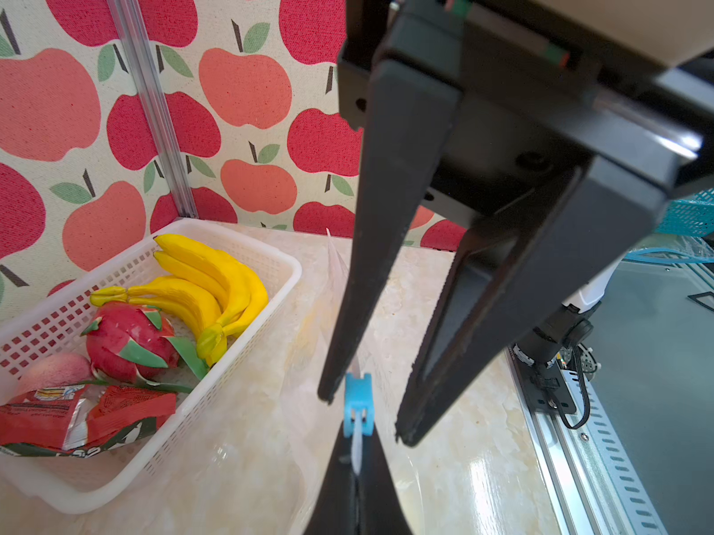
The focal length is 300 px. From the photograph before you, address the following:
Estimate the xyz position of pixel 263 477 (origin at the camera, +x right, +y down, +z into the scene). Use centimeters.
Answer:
(-11.3, 23.7, 36.7)

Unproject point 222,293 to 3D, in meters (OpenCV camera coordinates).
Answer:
(-0.208, 0.037, 0.468)

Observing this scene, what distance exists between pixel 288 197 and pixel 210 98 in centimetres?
24.7

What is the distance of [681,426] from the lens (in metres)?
0.45

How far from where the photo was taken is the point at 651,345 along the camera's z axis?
21.97 inches

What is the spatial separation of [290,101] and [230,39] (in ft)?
0.46

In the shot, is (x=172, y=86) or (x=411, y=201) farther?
(x=172, y=86)

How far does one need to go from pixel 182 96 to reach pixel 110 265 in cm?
38.2

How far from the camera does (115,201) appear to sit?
0.58 m

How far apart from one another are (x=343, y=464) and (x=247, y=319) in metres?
0.39

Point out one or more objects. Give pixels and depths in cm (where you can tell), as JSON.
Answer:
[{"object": "slider", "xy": [357, 399]}, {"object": "white zip track", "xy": [356, 445], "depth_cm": 8.0}]

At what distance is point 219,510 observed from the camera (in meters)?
0.34

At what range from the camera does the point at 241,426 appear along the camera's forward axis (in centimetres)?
40.6

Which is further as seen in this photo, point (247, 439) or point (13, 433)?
point (247, 439)

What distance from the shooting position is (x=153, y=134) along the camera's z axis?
65.3 centimetres

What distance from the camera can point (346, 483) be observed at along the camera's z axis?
69 mm

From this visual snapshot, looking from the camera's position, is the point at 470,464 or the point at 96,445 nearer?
the point at 96,445

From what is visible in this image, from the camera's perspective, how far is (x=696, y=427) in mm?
452
